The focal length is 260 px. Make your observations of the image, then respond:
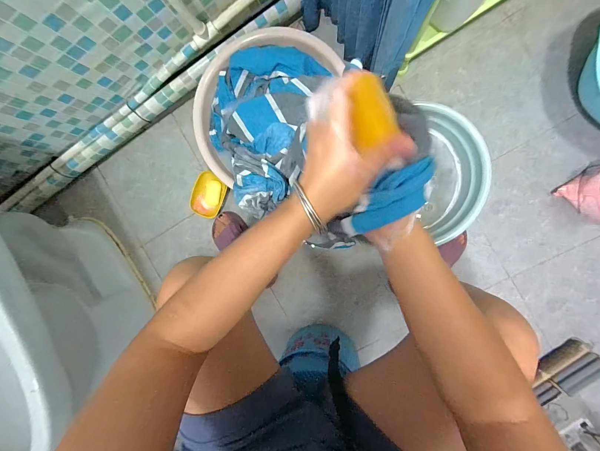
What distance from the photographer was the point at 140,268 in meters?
0.84

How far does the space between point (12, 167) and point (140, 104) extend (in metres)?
0.39

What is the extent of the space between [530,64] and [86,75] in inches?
42.41

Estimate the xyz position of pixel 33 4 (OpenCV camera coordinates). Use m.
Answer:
(-0.439, -0.364, 0.434)

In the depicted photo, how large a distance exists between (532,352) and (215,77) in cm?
77.1

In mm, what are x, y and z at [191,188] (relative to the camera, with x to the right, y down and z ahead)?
(-327, -111, 794)

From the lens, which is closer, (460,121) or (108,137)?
(460,121)

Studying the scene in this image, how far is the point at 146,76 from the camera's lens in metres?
0.68

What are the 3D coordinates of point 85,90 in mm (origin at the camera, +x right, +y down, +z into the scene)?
(-505, -317, 620)

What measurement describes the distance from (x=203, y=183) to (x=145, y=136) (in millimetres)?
242

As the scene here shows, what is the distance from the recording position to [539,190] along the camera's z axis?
2.257ft

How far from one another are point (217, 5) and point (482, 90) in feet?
2.30

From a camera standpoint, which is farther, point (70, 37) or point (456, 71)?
point (456, 71)

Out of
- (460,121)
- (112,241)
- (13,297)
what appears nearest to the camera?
(13,297)

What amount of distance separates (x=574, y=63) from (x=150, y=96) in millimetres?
1079

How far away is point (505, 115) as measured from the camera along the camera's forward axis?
0.69m

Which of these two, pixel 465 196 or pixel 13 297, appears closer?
pixel 13 297

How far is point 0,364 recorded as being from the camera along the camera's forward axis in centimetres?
57.5

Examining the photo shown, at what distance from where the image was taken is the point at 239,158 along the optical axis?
0.53m

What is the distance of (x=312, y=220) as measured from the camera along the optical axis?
25.5cm

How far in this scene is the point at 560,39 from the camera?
2.200 feet

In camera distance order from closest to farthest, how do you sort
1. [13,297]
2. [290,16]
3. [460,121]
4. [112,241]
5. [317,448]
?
[317,448] < [13,297] < [460,121] < [290,16] < [112,241]

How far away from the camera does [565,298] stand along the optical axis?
0.71 m
